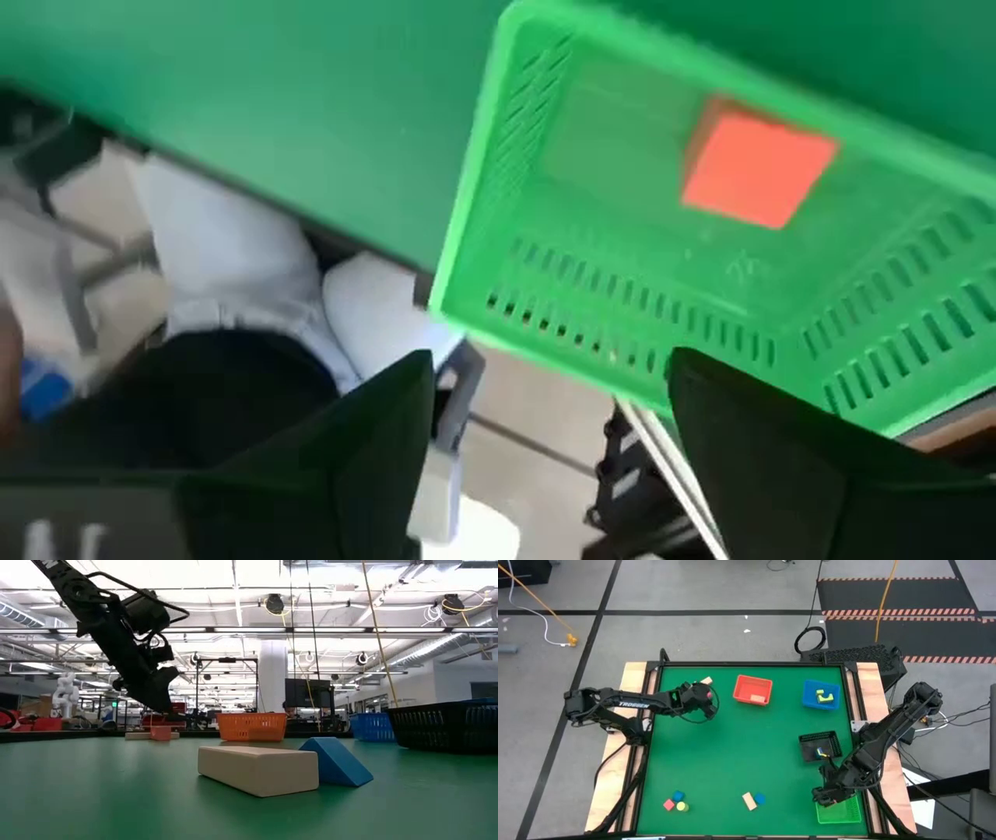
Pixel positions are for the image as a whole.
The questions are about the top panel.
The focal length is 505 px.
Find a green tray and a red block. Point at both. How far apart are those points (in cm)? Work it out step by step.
Green tray: at (514, 234), depth ≈ 19.7 cm
Red block: at (756, 163), depth ≈ 15.0 cm
Difference across the image ≈ 7.3 cm
Depth difference = 19.7 - 15.0 = 4.7 cm
Distance = √(difference across the image² + depth difference²) = √(7.3² + 4.7²) = 8.7 cm
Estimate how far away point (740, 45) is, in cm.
14.2
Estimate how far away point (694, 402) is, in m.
0.09
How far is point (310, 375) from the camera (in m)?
0.68
